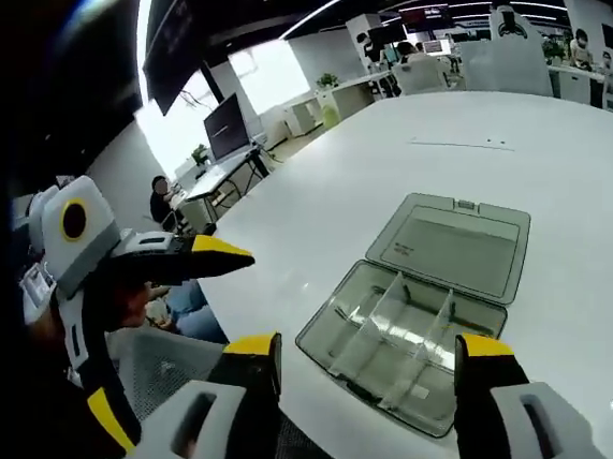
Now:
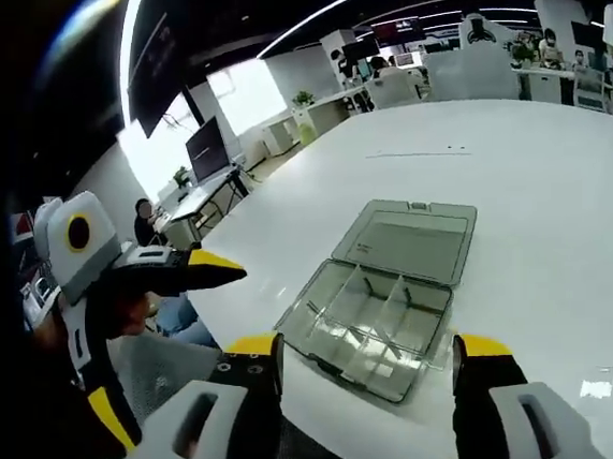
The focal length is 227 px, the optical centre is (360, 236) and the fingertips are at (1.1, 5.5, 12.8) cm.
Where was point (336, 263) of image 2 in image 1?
[371, 265]
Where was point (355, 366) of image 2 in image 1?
[388, 386]
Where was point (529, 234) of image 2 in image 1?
[577, 247]
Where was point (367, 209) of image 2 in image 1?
[406, 203]
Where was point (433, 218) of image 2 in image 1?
[481, 220]
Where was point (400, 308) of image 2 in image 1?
[444, 322]
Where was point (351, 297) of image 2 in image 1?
[387, 306]
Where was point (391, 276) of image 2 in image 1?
[435, 286]
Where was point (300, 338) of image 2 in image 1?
[326, 351]
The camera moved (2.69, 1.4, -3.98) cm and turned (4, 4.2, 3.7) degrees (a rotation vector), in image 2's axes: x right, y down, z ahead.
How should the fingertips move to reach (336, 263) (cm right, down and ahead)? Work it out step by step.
Same point in image 1: (371, 265)
Lens distortion: small
With the camera's turn undone = (371, 265) rotated by (-4, -4.2, -3.7) degrees = (357, 281)
Parallax in x = 357 - 336 = 21 px
Pixels from centre = 357 - 360 = -3 px
Depth = (focal length * move right - pixels from centre * move ahead) / parallax = (227 * 2.69 - (-3) * (-3.98)) / 21 = (610.63 - 11.94) / 21 = 598.69 / 21 = 28.5 cm
Right of the camera = (x - centre x) * depth / focal length = (336 - 360) * 28.5 / 227 = -3.0 cm
Down from the camera = (y - centre y) * depth / focal length = (263 - 236) * 28.5 / 227 = 3.4 cm
From the fingertips = (right, down, depth) - fingertips = (-3.0, 3.4, 28.5) - (1.1, 5.5, 12.8) = (-4.1, -2.1, 15.7) cm
Between the fingers? no
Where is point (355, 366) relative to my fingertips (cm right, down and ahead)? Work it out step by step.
Same point in image 1: (388, 386)
Lens distortion: too large to triangulate
Estimated depth ≈ 17.6 cm
Right of the camera ≈ -0.4 cm
Down from the camera ≈ 11.4 cm
From the fingertips = (right, down, depth) - fingertips = (-0.4, 11.4, 17.6) - (1.1, 5.5, 12.8) = (-1.5, 5.9, 4.8) cm
Between the fingers? no
